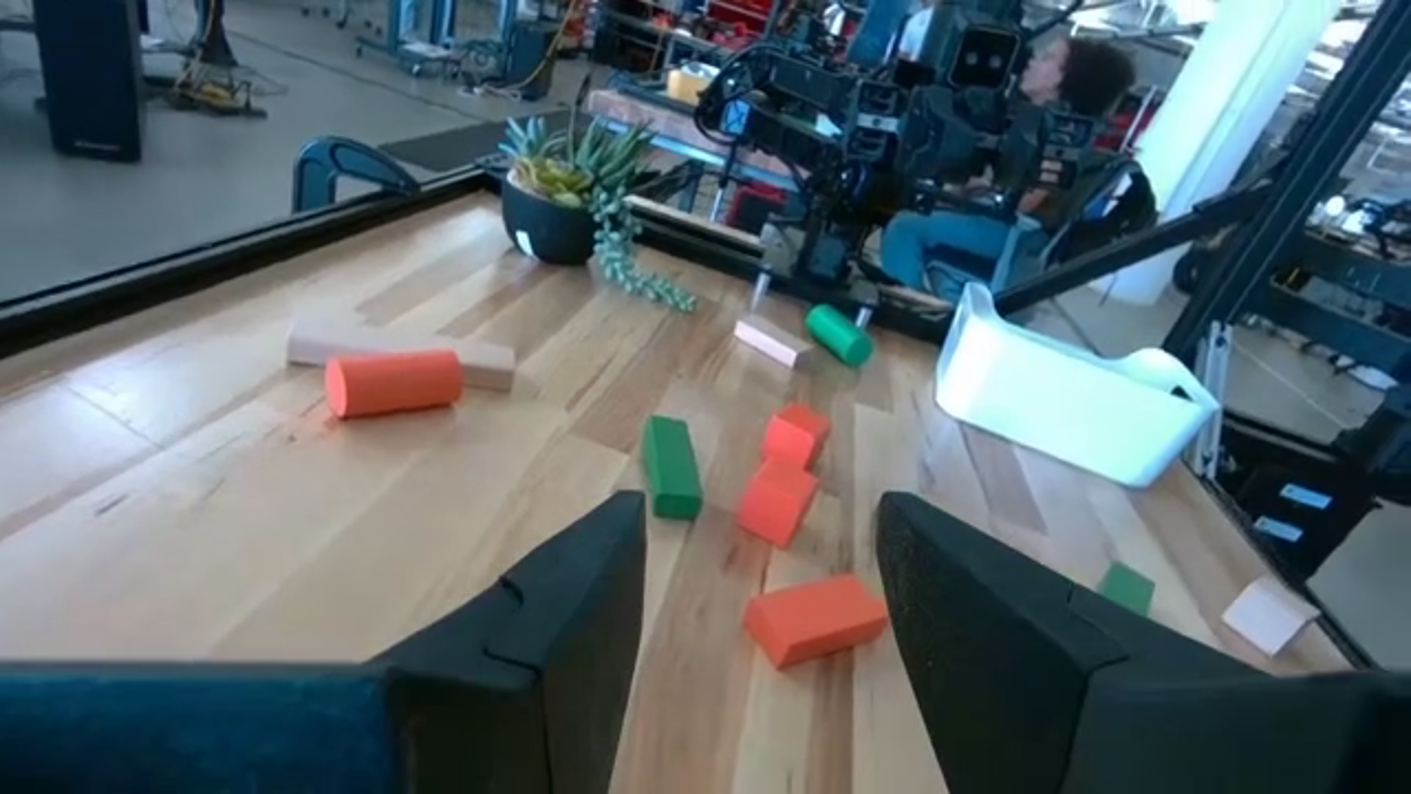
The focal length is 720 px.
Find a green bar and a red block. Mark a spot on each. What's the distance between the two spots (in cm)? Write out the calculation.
Green bar: pixel (830, 327), depth ≈ 62.9 cm
Red block: pixel (816, 618), depth ≈ 31.1 cm
Difference across the image ≈ 17.1 cm
Depth difference = 62.9 − 31.1 = 31.8 cm
Total distance = √(difference across the image² + depth difference²) = √(17.1² + 31.8²) = 36.1 cm
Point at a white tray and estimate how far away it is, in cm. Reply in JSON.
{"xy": [1085, 406], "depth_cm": 54.6}
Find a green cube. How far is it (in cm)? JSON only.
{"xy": [669, 455], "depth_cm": 39.0}
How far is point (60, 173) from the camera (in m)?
2.547
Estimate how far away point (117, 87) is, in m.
2.716
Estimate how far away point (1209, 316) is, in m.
0.682
